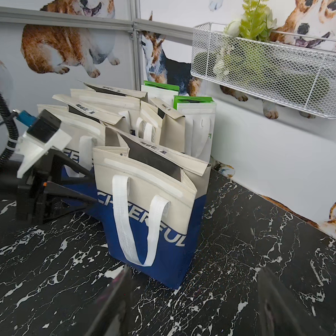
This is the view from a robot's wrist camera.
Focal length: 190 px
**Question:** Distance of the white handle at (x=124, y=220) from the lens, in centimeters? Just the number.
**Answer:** 31.9

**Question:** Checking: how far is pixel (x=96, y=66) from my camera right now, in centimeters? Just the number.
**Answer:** 77.1

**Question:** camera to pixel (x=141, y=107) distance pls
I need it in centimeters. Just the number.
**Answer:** 49.7

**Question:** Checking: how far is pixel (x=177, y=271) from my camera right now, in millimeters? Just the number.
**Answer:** 355

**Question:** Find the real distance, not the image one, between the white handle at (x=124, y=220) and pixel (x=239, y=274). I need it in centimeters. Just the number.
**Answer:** 30.4

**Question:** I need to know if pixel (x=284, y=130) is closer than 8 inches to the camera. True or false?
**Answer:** false

